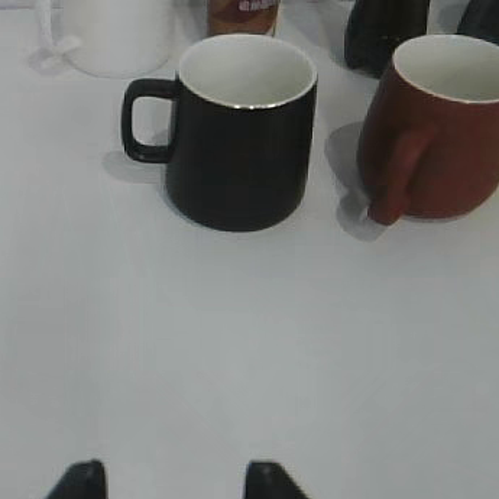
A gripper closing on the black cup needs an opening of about 0.11 meters.
